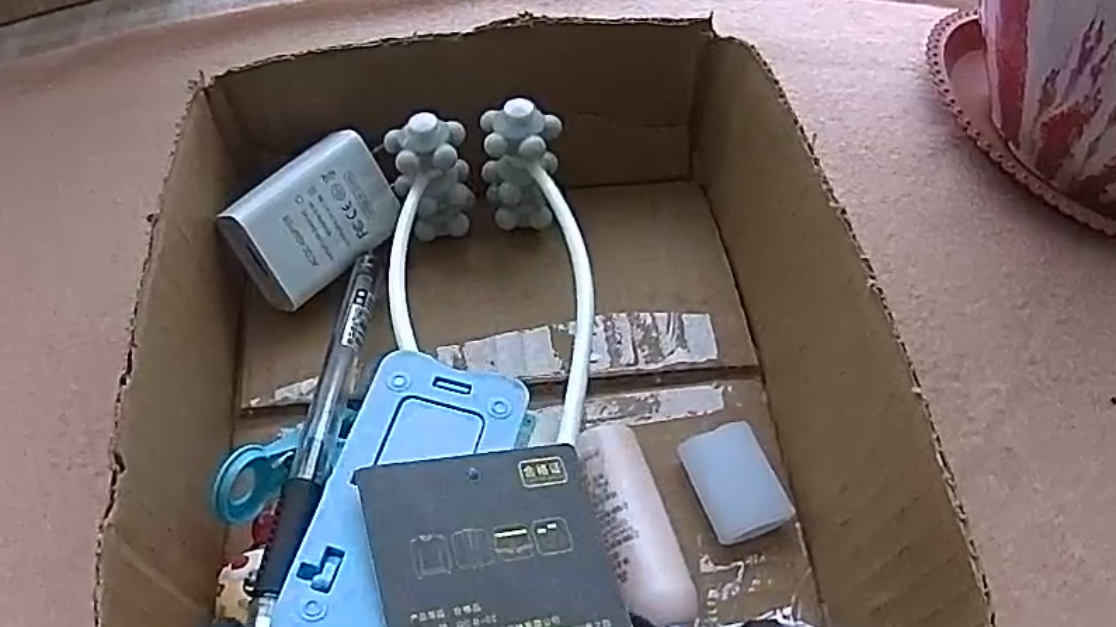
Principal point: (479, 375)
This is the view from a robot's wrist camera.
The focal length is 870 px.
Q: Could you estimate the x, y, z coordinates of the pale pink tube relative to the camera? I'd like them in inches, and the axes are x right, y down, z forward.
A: 1.5, 1.1, 7.9
